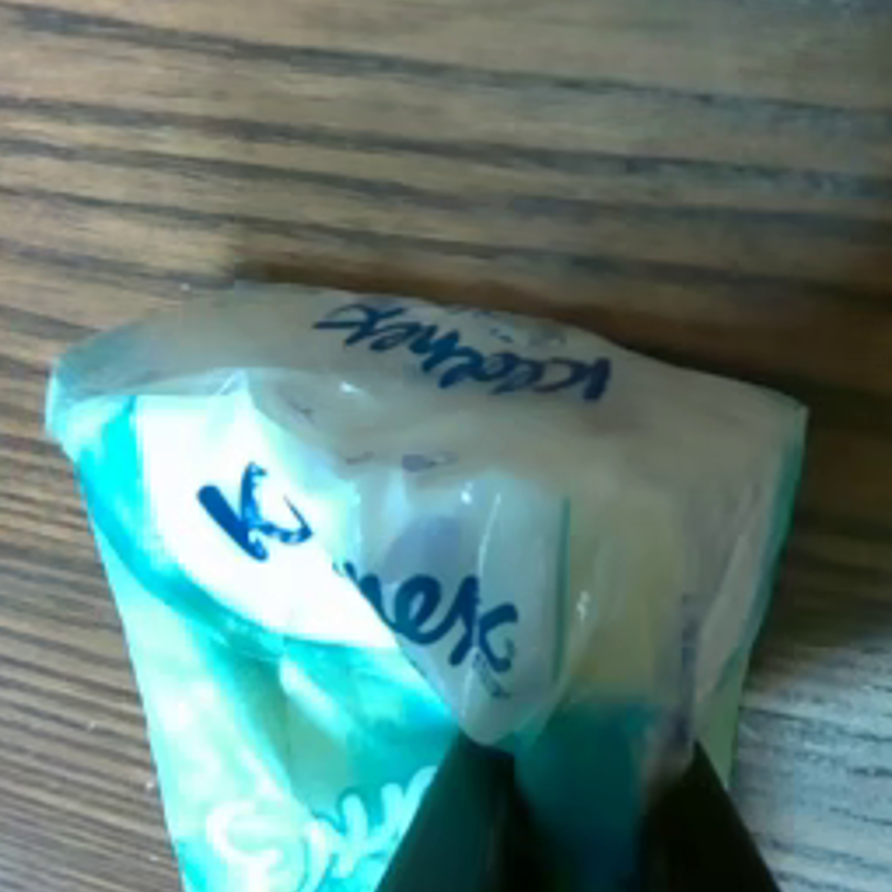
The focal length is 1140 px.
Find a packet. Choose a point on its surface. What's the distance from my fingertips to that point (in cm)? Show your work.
Where the fingertips would meet: at (614, 793), depth: about 9.5 cm
Packet: at (442, 505), depth: about 7.8 cm
Forward = object depth - fingertip depth = 7.8 - 9.5 = -1.7 cm
Right of the fingertips: about -1.2 cm
Down from the fingertips: about -2.6 cm
Total distance = sqrt(forward^2 + right^2 + down^2) = sqrt((-1.7)^2 + (-1.2)^2 + (-2.6)^2) = 3.3 cm
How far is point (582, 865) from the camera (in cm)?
7.9
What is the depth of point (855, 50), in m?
0.08
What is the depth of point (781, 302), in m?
0.09
